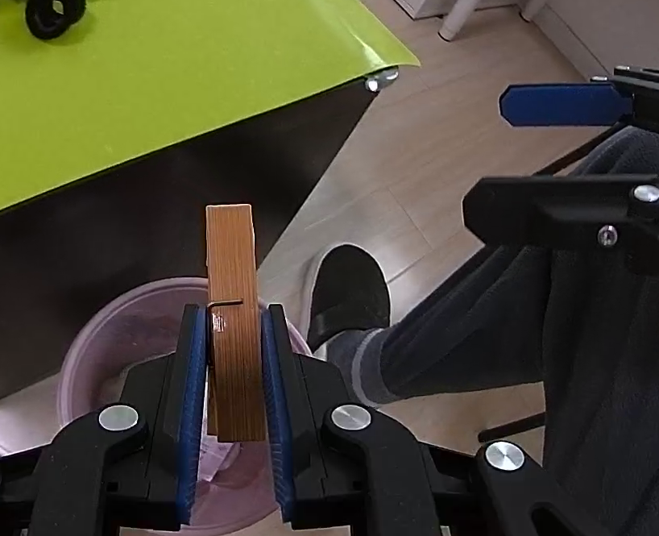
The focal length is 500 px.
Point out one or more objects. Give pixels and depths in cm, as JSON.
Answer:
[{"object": "wooden clothespin", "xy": [230, 301], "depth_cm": 12.2}]

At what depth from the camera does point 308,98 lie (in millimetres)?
290

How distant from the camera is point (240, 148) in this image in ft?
0.951

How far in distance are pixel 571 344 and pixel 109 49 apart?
331mm

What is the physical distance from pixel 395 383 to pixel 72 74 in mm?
384

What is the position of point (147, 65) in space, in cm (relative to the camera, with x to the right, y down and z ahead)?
(-10.1, -11.4, 25.0)

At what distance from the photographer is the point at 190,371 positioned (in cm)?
9.4

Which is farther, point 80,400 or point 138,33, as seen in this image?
point 80,400

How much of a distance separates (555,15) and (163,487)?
1.634 meters

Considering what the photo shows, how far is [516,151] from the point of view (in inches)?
39.57

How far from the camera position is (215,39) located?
27.8 cm

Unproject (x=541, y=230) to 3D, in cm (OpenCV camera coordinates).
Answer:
(5.4, -0.8, 11.7)

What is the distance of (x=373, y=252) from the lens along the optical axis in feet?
2.458

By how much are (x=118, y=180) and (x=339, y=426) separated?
0.647ft

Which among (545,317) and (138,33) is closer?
(138,33)

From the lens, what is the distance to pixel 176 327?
479 mm

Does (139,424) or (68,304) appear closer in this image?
(139,424)

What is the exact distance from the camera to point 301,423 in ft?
0.274
